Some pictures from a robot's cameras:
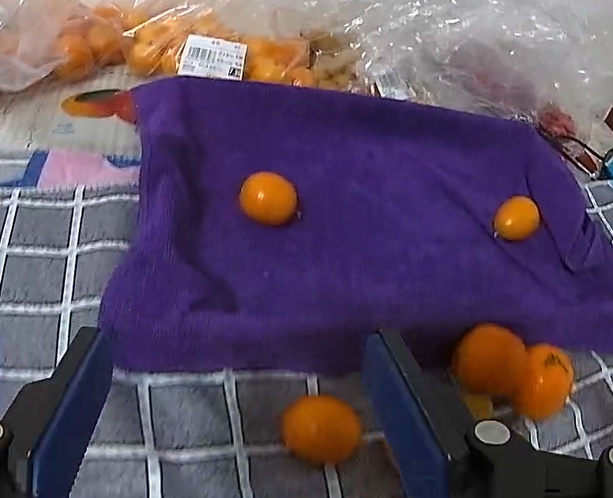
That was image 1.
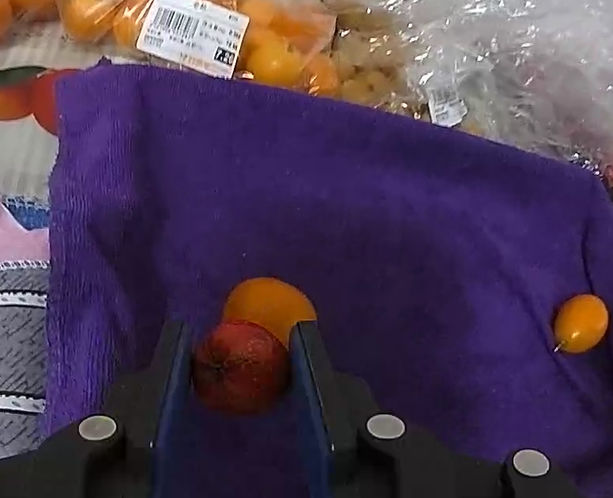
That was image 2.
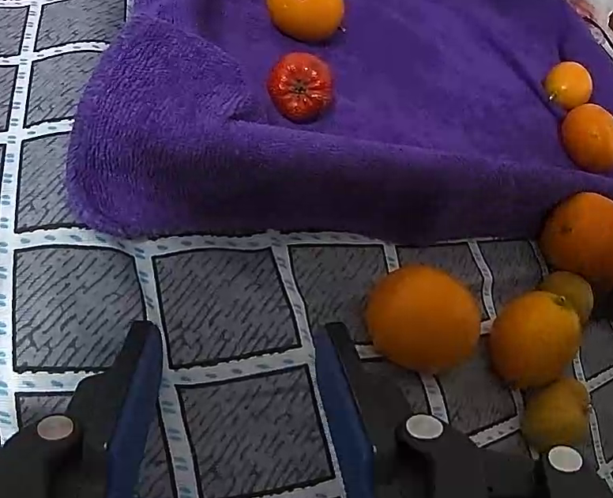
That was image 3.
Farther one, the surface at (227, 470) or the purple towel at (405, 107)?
the purple towel at (405, 107)
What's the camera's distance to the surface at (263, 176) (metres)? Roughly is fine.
about 0.13 m
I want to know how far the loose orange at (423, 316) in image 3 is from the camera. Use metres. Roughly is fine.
about 0.13 m
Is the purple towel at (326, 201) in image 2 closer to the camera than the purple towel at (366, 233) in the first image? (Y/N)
Y
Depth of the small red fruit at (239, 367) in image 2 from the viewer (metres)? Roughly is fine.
about 0.11 m
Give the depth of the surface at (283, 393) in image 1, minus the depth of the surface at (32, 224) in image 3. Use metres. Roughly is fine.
0.12 m
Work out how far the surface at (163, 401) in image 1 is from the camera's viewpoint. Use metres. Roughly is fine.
about 0.21 m
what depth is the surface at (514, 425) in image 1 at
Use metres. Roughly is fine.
about 0.25 m
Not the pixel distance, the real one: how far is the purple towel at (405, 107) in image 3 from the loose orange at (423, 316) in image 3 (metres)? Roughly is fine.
about 0.11 m
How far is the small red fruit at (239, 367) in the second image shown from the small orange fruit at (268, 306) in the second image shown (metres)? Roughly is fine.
about 0.06 m
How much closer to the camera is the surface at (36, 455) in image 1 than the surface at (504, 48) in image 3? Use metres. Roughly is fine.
0.22 m
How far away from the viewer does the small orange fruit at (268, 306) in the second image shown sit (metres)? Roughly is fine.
about 0.16 m
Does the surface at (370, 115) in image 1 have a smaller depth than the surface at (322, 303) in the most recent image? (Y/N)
N
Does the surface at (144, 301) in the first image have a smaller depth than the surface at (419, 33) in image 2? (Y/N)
Y
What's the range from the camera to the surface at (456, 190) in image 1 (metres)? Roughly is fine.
about 0.37 m
